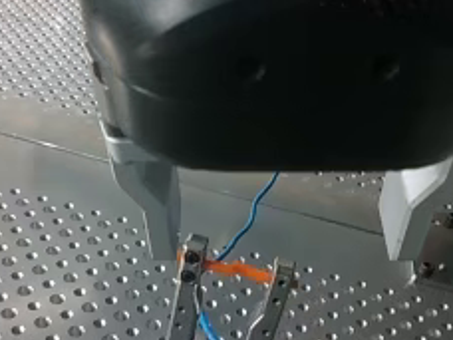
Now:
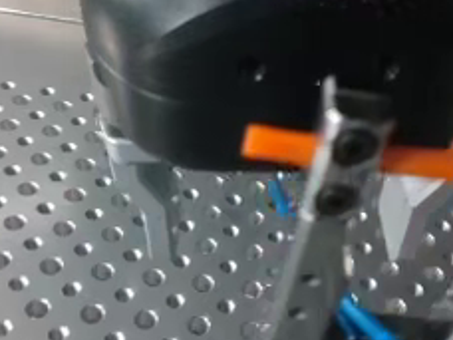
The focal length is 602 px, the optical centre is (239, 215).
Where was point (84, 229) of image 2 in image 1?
[102, 310]
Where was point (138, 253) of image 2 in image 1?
[136, 331]
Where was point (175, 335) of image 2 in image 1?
out of view
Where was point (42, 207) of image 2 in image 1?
[77, 291]
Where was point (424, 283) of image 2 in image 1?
out of view
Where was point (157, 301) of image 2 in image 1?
out of view
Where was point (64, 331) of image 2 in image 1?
out of view
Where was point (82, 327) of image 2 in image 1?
out of view
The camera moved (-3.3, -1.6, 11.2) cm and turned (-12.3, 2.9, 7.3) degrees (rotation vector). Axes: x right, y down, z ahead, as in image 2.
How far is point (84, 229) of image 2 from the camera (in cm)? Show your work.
In image 1: (102, 310)
Lens distortion: small
Without the rotation = (102, 310) rotated by (12.3, -2.9, -7.3) degrees = (77, 199)
Parallax in y = 199 - 229 = -30 px
Pixels from centre = 199 - 215 = -16 px
Depth = (focal length * move down - pixels from centre * move ahead) / parallax = (602 * (-1.6) - (-16) * 11.2) / (-30) = (-963.2 - (-179.2)) / (-30) = -784 / (-30) = 26.1 cm
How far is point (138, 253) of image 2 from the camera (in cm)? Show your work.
In image 1: (136, 331)
Lens distortion: small
Without the rotation = (136, 331) rotated by (12.3, -2.9, -7.3) degrees = (114, 215)
Parallax in y = 215 - 253 = -38 px
Pixels from centre = 215 - 215 = 0 px
Depth = (focal length * move down - pixels from centre * move ahead) / parallax = (602 * (-1.6) - 0 * 11.2) / (-38) = (-963.2 - 0) / (-38) = -963.2 / (-38) = 25.3 cm
